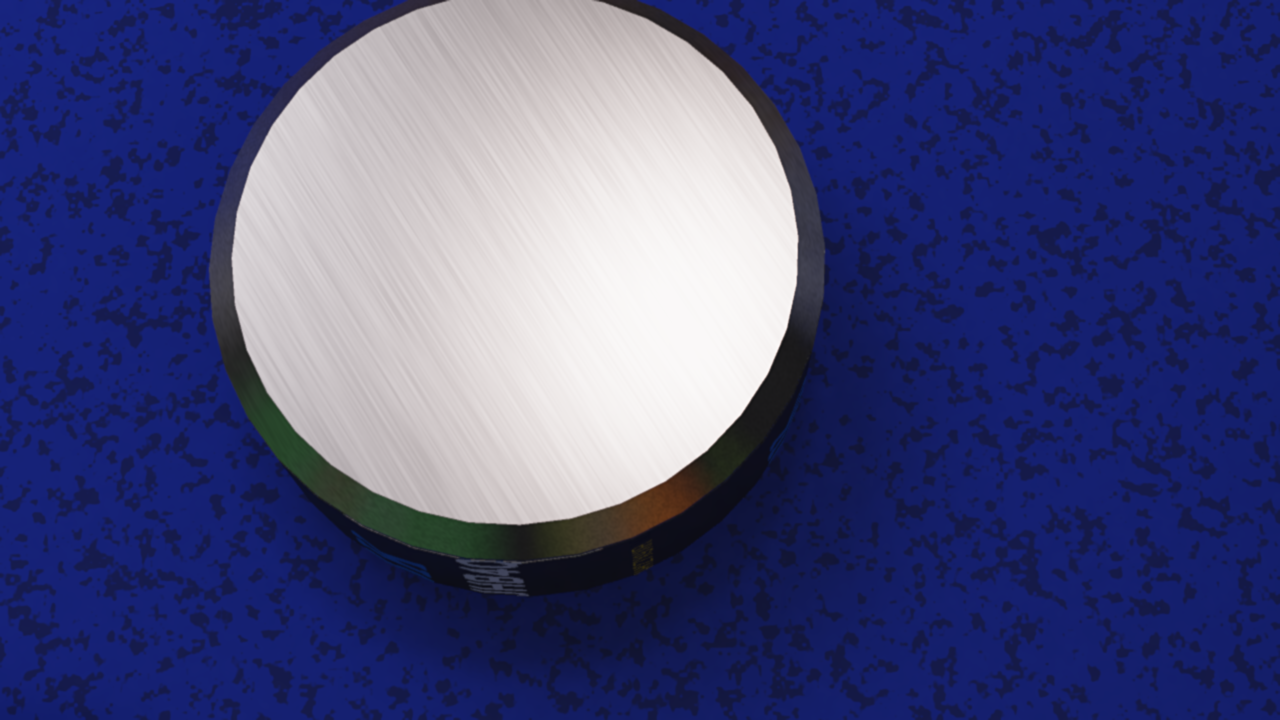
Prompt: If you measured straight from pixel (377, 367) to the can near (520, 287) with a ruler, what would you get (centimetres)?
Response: around 2.2 centimetres

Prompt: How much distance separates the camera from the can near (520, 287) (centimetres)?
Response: around 27.3 centimetres

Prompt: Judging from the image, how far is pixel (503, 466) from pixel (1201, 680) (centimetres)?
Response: around 10.7 centimetres

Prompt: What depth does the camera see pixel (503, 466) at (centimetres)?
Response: around 26.6 centimetres

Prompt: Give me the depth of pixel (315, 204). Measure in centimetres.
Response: around 27.7 centimetres

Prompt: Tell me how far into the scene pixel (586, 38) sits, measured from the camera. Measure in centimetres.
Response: around 28.3 centimetres

